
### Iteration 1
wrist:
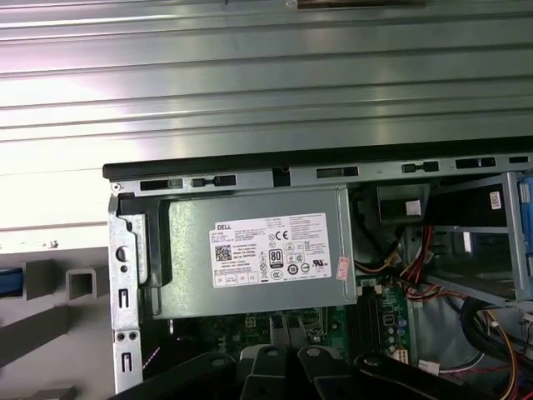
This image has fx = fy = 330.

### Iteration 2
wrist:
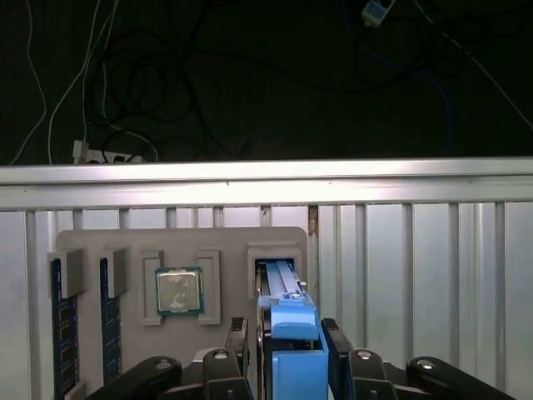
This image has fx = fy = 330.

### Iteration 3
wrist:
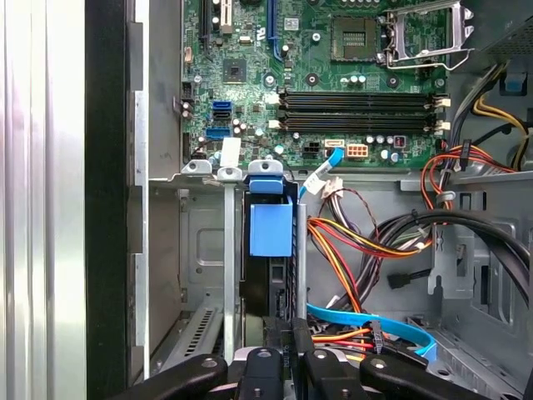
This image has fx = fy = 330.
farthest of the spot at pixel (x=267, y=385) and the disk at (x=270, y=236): the disk at (x=270, y=236)
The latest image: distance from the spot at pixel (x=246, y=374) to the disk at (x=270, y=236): 0.08 m
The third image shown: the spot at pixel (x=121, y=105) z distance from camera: 0.15 m
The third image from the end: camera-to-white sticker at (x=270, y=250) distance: 0.22 m
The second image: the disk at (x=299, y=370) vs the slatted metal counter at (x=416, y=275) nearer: the disk
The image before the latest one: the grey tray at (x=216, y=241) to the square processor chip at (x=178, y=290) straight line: 0.05 m
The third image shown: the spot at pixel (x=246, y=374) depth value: 0.10 m
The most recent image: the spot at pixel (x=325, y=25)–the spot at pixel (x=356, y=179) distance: 0.15 m
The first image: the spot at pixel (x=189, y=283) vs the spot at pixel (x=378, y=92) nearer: the spot at pixel (x=189, y=283)
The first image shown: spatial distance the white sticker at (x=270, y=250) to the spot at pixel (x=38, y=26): 0.40 m
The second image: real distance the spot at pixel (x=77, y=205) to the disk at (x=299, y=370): 0.24 m
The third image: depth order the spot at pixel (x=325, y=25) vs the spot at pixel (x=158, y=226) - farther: the spot at pixel (x=325, y=25)
